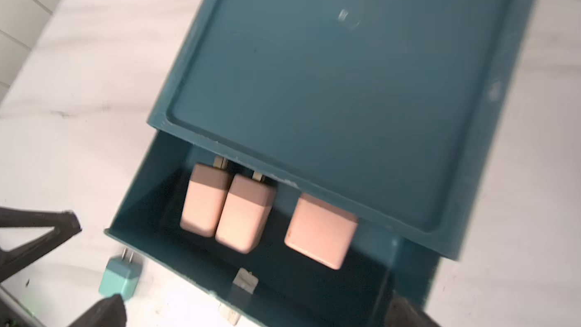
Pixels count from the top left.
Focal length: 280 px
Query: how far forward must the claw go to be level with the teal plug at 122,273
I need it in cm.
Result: Roughly 20.2 centimeters ahead of the tips.
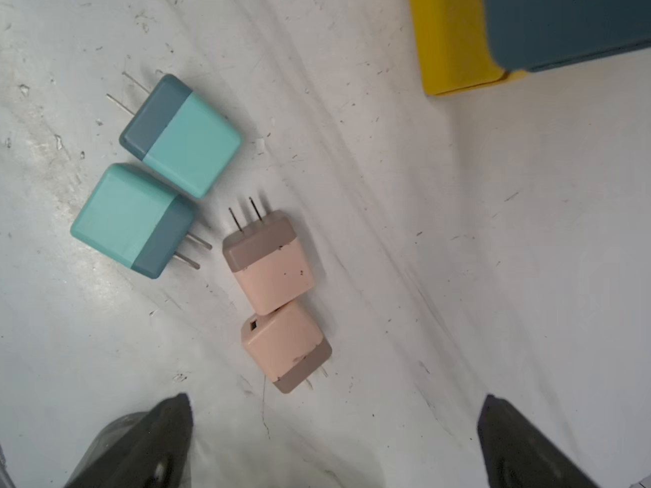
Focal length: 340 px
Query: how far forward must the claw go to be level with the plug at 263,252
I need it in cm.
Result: Roughly 10.1 centimeters ahead of the tips.
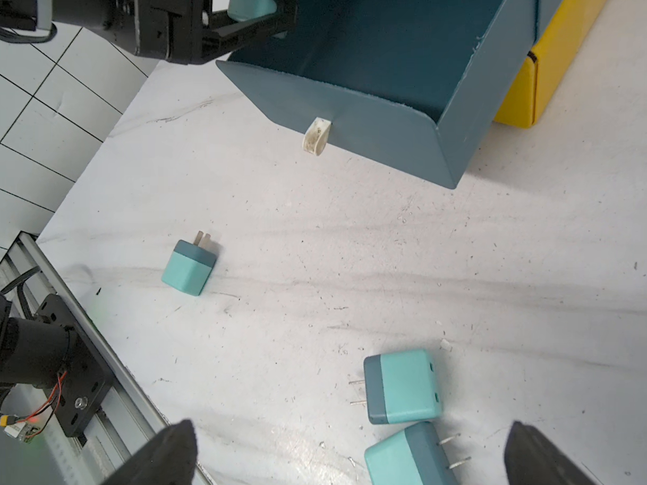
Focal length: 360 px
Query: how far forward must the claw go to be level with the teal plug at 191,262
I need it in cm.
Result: Roughly 25.3 centimeters ahead of the tips.
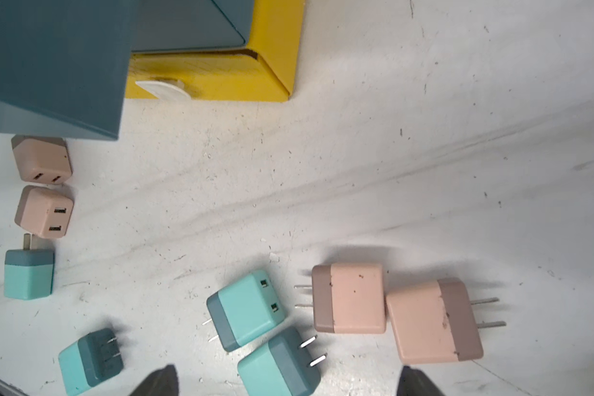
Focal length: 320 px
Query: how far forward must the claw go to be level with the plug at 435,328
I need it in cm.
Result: Roughly 7.7 centimeters ahead of the tips.
